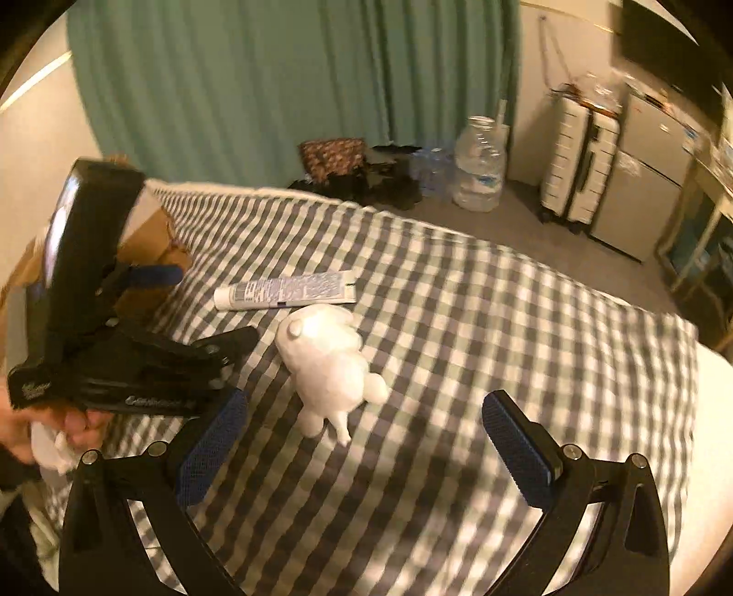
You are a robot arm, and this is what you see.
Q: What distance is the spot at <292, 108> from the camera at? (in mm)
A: 1074 mm.
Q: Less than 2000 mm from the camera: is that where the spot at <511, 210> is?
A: Yes.
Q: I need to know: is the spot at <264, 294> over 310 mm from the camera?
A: No.
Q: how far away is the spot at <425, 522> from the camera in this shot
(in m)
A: 0.109 m.
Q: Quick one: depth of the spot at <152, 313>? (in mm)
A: 225 mm.
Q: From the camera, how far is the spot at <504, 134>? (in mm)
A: 1222 mm.
